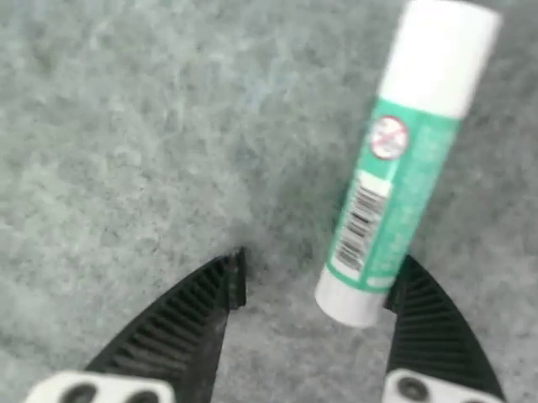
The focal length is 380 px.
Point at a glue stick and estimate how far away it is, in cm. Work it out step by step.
Position in the image: (408, 151)
Opposite edges: (360, 148), (439, 174)
Apparent span = √((439 − 360)² + (174 − 148)²) = 83 px
Real span ≈ 2.0 cm
Distance from the camera = focal length × real span / apparent span = 380 × 2.0 / 83 = 9.2 cm
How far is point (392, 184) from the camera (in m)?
0.094
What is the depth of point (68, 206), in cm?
11.3
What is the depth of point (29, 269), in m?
0.120
